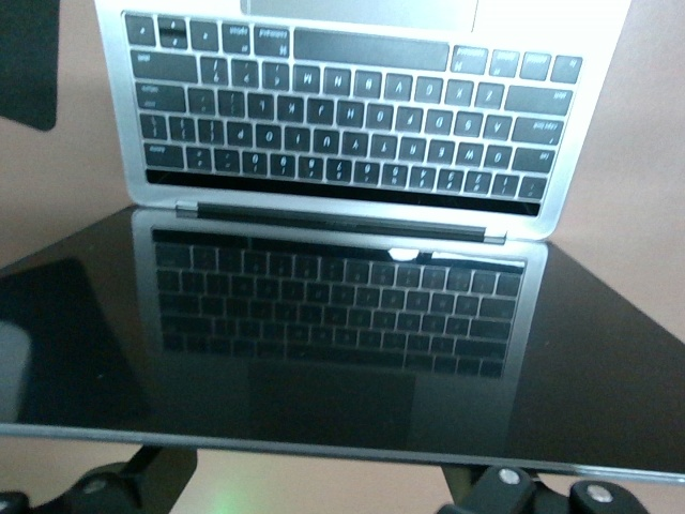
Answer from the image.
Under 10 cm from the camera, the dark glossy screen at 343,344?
No
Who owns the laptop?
The photo doesn't show who owns it.
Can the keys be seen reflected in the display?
Yes, they can.
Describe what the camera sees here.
An open silver laptop with black keys appears upside down on a plain, pale brownish surface. Its dark display faces the camera and acts like a mirror, and part of a dark, flat object shows at the upper left. Black gripper parts are visible along the bottom edge.
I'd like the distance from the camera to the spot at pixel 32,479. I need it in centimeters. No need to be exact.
44 cm
